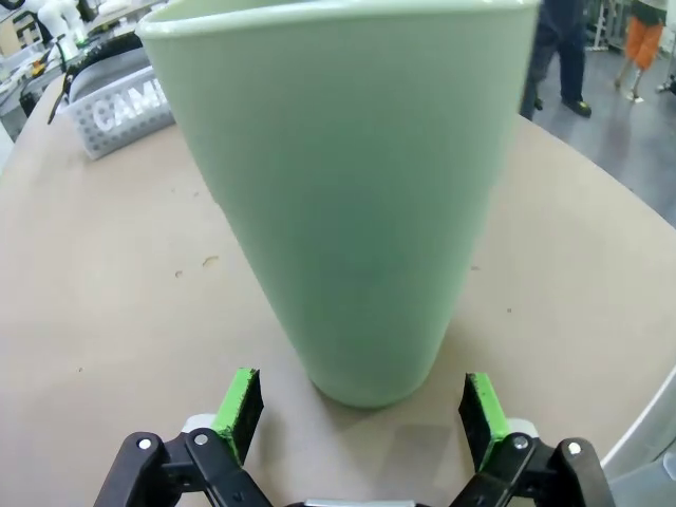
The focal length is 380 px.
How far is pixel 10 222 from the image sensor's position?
1.016 ft

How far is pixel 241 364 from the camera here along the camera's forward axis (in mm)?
186

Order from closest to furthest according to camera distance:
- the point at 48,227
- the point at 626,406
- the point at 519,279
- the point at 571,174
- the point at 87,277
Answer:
the point at 626,406 → the point at 519,279 → the point at 87,277 → the point at 571,174 → the point at 48,227

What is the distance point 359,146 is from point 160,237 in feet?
0.781

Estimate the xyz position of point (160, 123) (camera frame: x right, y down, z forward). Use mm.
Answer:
(-199, -154, 373)

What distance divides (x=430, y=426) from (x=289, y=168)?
0.138 m

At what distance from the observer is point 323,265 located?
0.286 feet

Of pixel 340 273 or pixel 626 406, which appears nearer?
pixel 340 273

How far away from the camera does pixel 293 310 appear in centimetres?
11.1

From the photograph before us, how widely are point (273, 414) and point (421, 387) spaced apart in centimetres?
7.1

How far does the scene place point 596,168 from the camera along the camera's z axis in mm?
272

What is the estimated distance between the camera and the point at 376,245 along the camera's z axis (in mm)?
81

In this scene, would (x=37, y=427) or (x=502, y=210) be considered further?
(x=502, y=210)

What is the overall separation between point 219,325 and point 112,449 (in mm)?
92

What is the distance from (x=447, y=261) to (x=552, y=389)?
0.388 feet

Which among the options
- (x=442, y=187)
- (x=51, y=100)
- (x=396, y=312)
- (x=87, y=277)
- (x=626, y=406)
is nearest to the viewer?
(x=442, y=187)

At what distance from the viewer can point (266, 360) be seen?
18.7 cm

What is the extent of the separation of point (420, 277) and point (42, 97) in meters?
0.997

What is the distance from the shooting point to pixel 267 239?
0.086 meters

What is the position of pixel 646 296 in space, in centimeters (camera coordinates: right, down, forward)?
(19.4, 2.2, 18.5)

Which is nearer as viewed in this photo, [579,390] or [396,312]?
[396,312]

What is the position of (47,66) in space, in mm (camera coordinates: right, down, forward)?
(-1767, -1185, 1600)

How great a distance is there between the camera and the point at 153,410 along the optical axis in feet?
0.562
